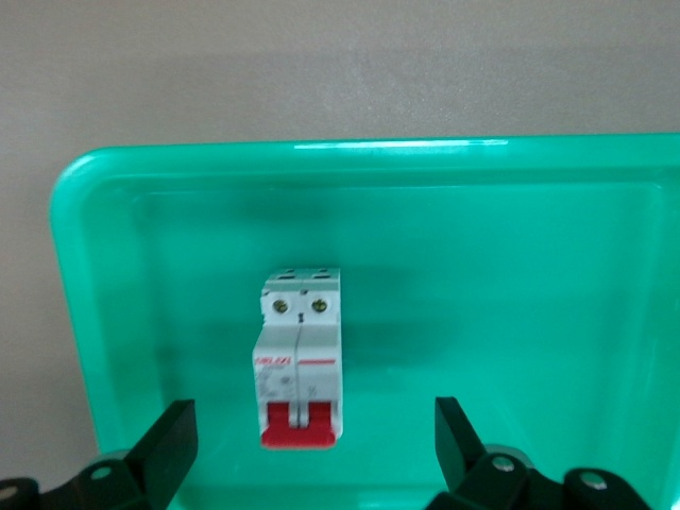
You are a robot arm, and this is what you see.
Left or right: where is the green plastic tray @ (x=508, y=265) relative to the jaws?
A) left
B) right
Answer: B) right
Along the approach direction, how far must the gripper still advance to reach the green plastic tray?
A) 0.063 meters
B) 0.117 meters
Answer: A) 0.063 meters
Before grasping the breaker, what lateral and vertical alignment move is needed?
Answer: 0.008 meters left, 0.019 meters up
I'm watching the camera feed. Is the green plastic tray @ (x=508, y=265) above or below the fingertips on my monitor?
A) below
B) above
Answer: B) above
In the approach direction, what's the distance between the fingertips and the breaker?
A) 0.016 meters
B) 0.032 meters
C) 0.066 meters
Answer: A) 0.016 meters
